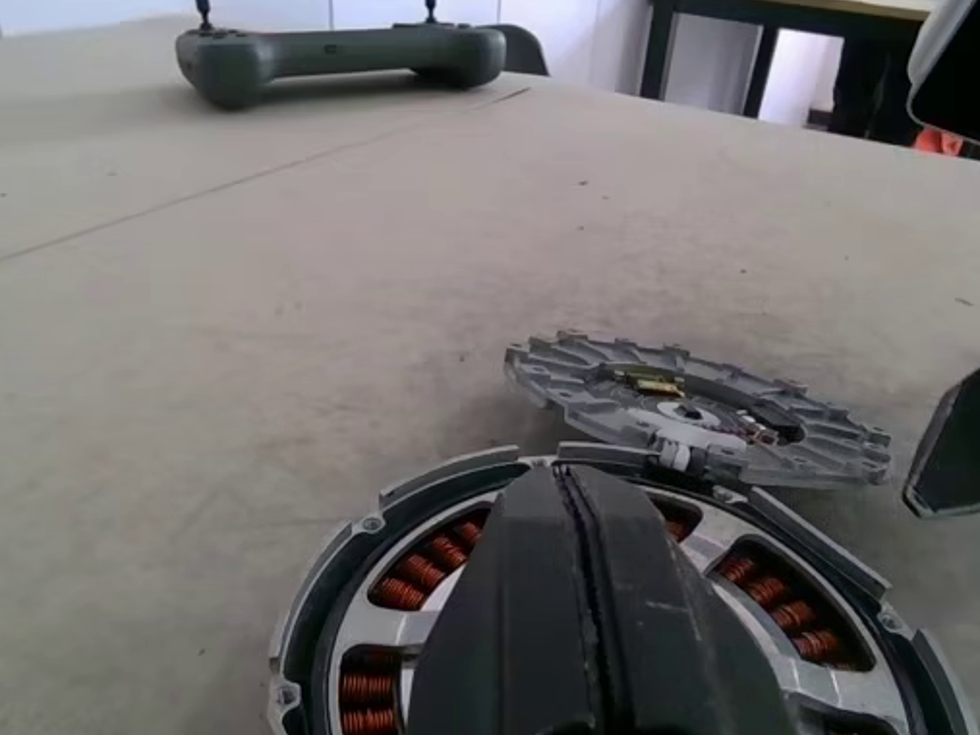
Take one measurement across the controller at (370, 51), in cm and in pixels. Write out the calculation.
True size: about 20.8 cm
Opposite edges: (176, 53), (505, 50)
Size in pixels = sqrt((505 - 176)^2 + (53 - 50)^2) = 329 px
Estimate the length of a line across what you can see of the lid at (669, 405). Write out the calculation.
True size: about 9.0 cm
Opposite edges: (507, 355), (886, 472)
Size in pixels = sqrt((886 - 507)^2 + (472 - 355)^2) = 397 px
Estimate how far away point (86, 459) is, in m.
0.170
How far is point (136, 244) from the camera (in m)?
0.268
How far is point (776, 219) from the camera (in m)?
0.340
